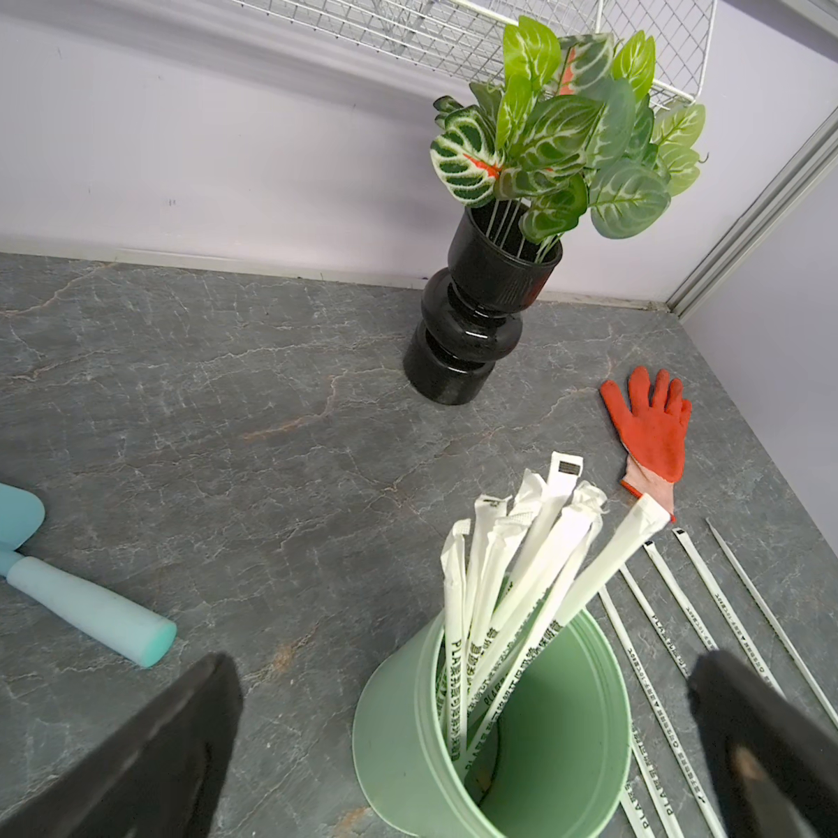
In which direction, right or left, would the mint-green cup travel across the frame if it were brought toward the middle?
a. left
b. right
a. left
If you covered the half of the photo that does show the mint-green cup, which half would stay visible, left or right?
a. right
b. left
b. left
